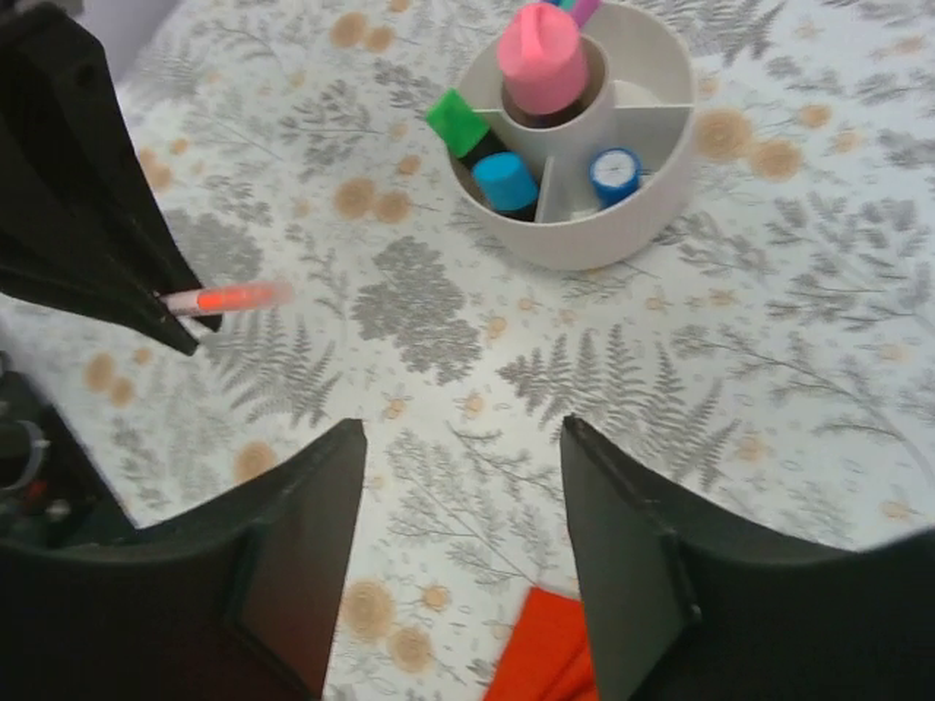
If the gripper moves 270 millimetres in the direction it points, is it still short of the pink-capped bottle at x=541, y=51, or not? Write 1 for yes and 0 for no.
0

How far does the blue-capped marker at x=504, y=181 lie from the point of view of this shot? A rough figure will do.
293 millimetres

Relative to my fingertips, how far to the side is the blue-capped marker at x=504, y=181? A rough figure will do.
19 millimetres to the right

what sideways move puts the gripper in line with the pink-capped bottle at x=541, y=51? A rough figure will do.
35 millimetres to the right

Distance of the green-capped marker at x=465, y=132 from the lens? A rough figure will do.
347 millimetres

